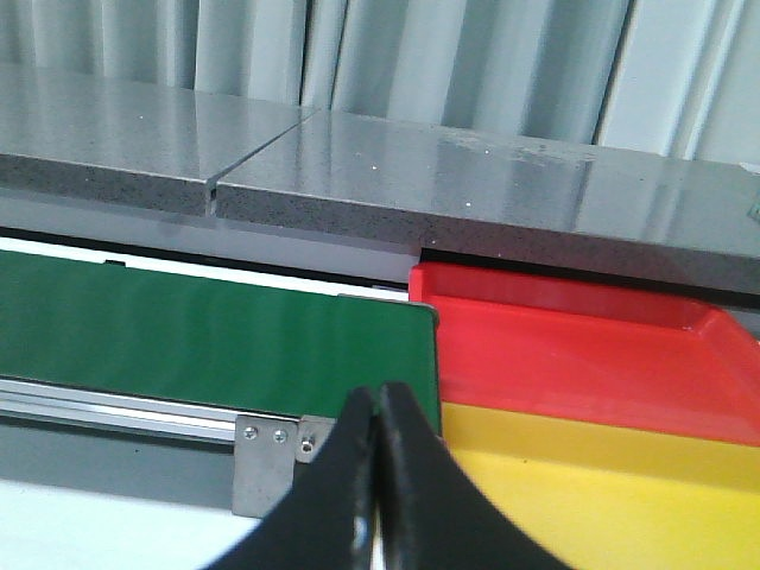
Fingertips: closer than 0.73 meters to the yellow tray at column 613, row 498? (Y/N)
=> Y
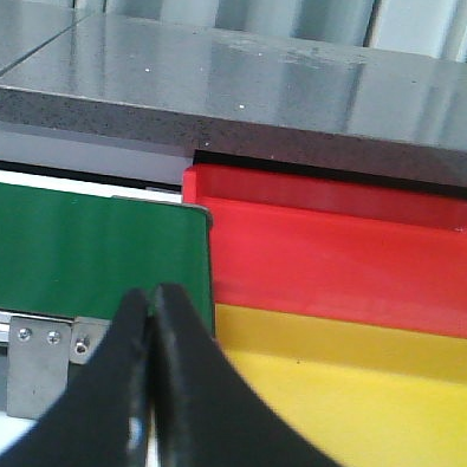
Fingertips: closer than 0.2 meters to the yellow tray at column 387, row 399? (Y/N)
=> N
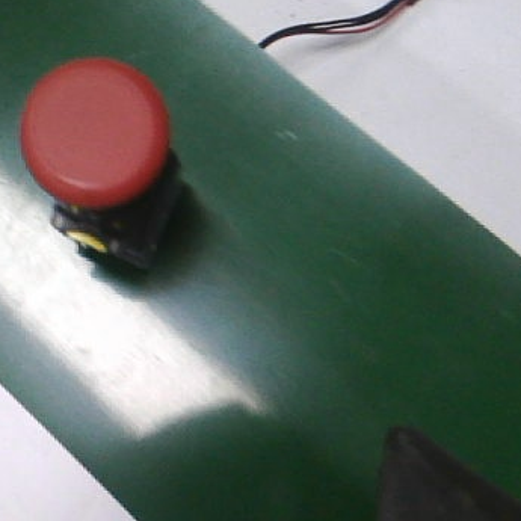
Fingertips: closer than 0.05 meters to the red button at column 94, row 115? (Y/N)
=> N
